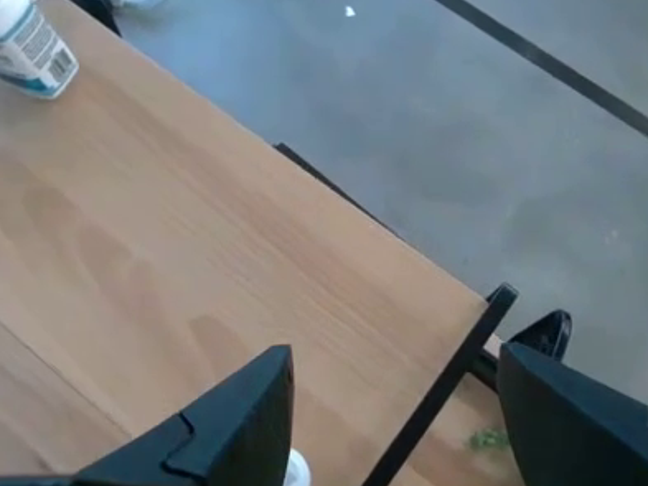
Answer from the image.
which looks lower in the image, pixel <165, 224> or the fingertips the fingertips
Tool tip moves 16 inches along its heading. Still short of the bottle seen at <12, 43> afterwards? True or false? false
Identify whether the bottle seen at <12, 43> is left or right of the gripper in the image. left
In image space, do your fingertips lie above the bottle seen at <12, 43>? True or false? false
